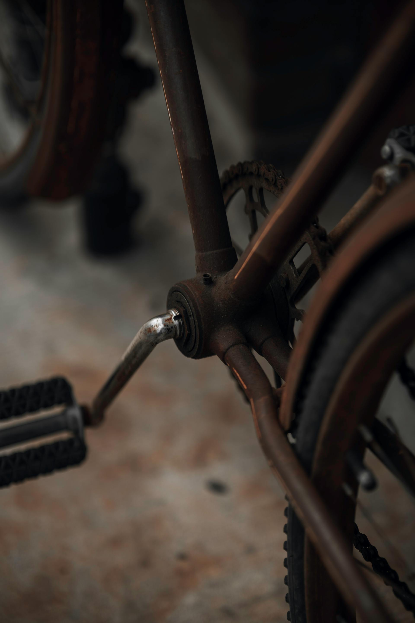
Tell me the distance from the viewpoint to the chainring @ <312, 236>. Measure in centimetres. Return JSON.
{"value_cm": 67.9}
